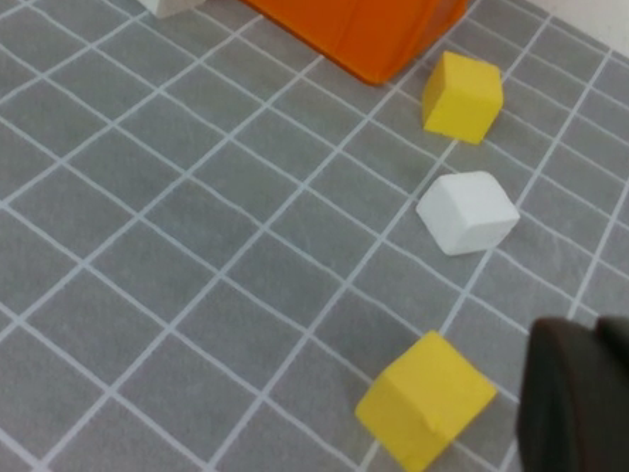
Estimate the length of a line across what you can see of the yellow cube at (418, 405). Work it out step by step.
Actual span ≈ 4.8 cm
Edges: (381, 443), (465, 359)
Apparent span = √((465 − 381)² + (443 − 359)²) = 119 px
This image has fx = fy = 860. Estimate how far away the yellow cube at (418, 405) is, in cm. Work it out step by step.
Depth = focal length × actual span ÷ apparent span = 860 × 4.8 ÷ 119 = 34.7 cm
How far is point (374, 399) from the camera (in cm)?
34.4
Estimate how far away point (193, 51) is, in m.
0.499
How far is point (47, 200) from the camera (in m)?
0.395
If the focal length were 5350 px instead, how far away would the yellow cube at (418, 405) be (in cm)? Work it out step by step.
Depth = focal length × actual span ÷ apparent span = 5350 × 4.8 ÷ 119 = 215.8 cm
